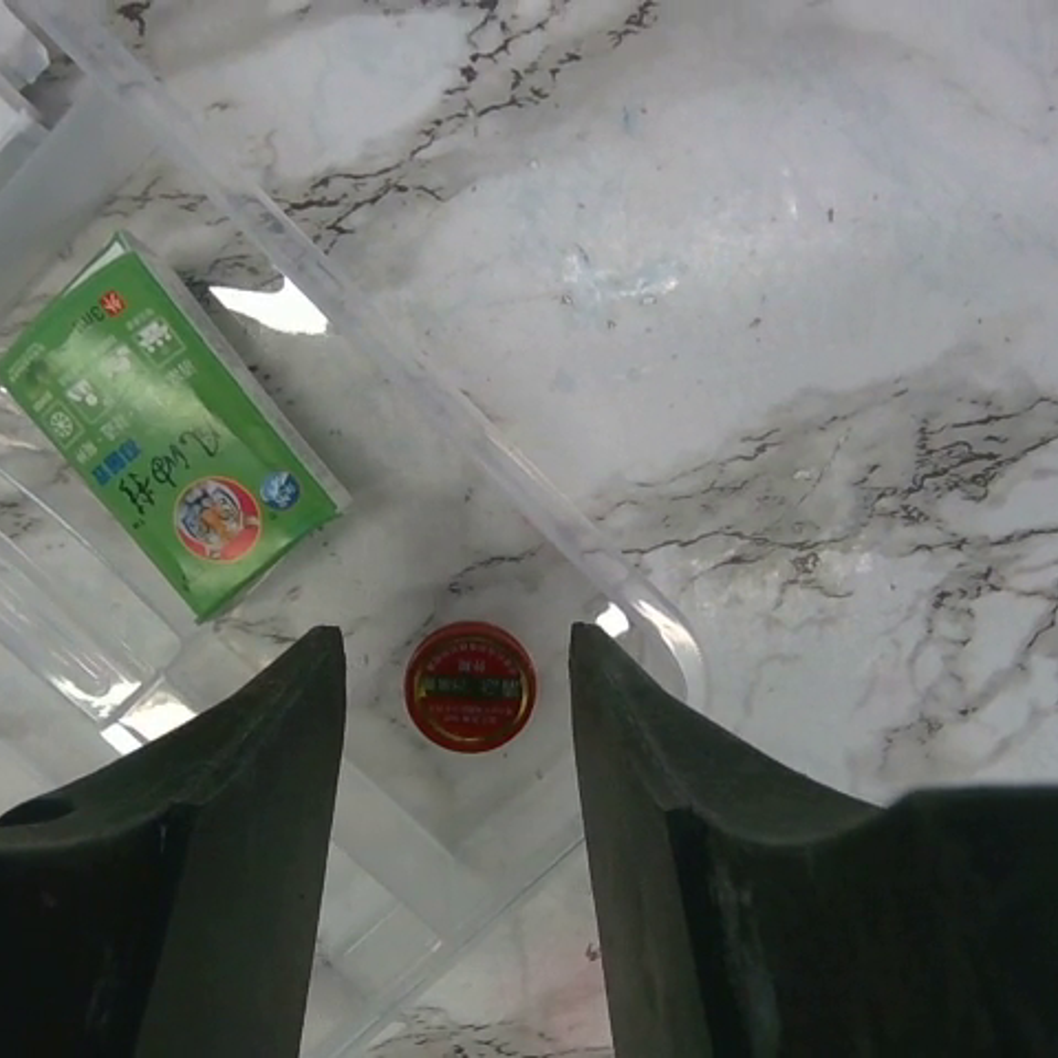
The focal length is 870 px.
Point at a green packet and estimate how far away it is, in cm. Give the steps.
Location: (120, 369)
Endpoints: (60, 295), (279, 558)
Size in pixels = √((279 - 60)² + (558 - 295)²) = 342 px
Actual size ≈ 5.7 cm
Distance = focal length · actual size / size in pixels = 870 · 5.7 / 342 = 14.5 cm
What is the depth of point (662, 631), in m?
0.178
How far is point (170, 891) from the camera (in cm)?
6.8
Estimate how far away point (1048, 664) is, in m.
0.181
